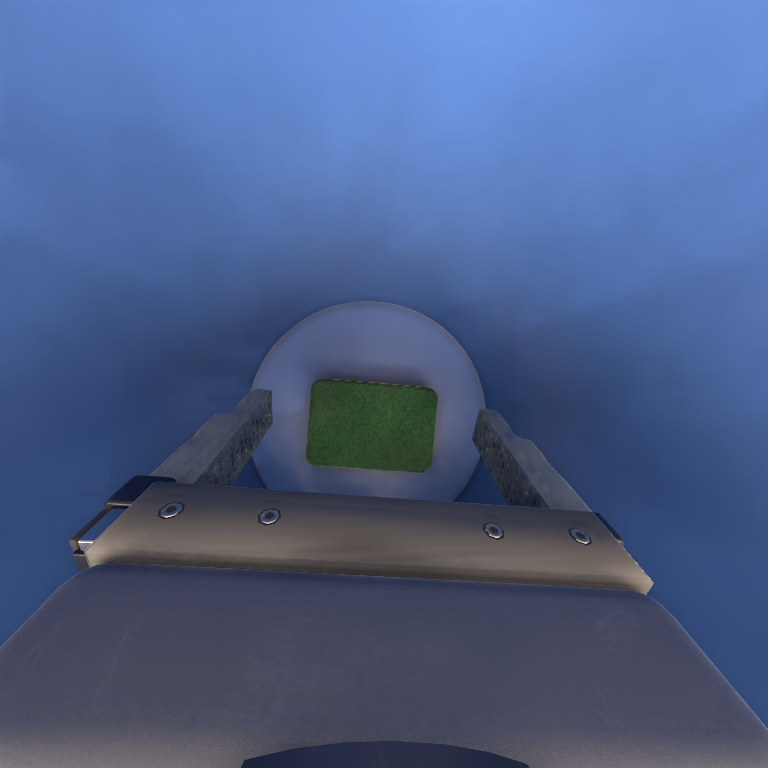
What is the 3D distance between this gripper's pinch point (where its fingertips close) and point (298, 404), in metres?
0.108

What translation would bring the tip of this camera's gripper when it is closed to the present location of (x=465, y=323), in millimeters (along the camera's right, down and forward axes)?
(65, -62, 58)

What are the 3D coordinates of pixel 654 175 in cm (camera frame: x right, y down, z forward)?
(7.3, -5.6, 8.1)

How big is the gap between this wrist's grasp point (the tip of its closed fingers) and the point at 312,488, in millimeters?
127

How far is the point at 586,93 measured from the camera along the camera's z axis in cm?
7.3

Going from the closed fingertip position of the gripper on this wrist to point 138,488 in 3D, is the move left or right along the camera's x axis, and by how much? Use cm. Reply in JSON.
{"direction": "left", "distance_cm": 6.2}

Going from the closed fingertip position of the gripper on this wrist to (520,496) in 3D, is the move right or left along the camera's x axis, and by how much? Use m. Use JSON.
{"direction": "right", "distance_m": 0.056}

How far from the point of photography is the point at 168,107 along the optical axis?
0.243 feet

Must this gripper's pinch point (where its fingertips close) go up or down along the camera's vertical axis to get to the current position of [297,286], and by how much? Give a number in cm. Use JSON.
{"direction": "up", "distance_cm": 7.9}

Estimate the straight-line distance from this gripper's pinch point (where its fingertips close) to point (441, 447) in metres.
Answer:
0.116

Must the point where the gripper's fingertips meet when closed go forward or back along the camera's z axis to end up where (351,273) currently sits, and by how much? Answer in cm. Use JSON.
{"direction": "forward", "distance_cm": 3.1}

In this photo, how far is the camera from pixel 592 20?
0.201ft

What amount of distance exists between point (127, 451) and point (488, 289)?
200 mm

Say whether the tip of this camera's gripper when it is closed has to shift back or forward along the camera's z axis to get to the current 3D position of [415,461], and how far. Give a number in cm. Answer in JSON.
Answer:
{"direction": "forward", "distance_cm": 6.1}

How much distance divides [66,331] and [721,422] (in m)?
0.224

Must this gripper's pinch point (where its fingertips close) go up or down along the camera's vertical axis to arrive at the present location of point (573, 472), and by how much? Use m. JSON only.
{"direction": "down", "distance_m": 0.032}

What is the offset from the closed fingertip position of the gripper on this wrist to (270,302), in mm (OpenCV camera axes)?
(-68, -69, 27)

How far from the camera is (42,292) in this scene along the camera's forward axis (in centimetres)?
8.8

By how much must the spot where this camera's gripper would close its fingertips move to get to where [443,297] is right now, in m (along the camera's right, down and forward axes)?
(0.046, -0.077, 0.043)
